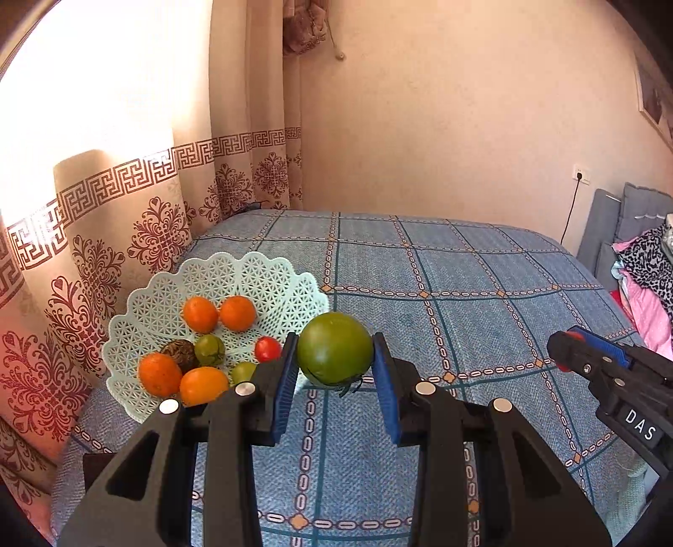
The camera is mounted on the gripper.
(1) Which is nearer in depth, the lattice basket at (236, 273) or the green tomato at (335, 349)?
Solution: The green tomato.
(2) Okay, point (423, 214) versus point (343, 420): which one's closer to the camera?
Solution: Point (343, 420).
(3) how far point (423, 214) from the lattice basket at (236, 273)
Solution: About 105.1 cm.
